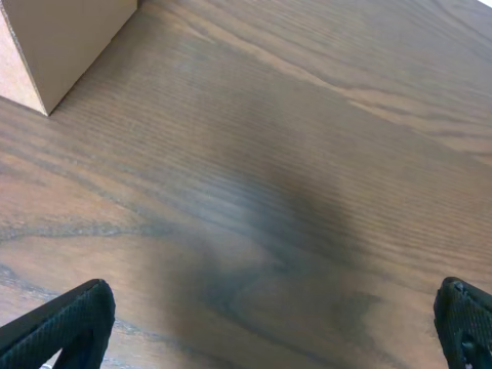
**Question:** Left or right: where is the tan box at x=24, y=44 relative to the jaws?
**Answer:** Left

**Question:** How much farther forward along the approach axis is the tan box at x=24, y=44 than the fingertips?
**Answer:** 12.0 cm

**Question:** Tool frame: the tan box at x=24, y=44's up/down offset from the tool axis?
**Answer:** Up 6.5 cm

